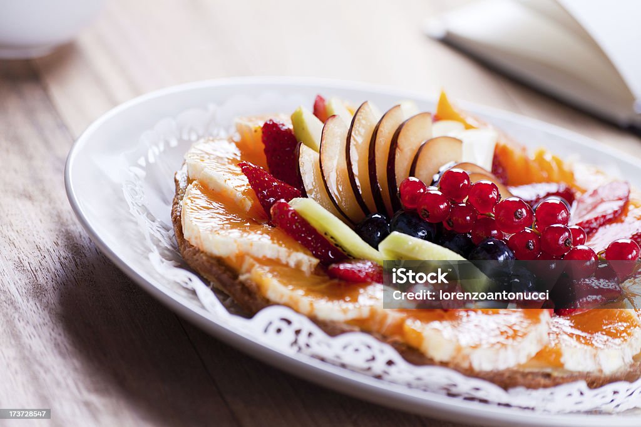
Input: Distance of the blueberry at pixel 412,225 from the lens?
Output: It's 255 mm away.
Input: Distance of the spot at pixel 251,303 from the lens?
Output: It's 241 mm away.
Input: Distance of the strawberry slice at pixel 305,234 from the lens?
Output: It's 250 mm away.
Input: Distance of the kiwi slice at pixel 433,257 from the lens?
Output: It's 247 mm away.
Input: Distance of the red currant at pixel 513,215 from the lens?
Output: It's 255 mm away.
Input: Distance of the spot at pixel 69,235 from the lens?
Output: It's 273 mm away.
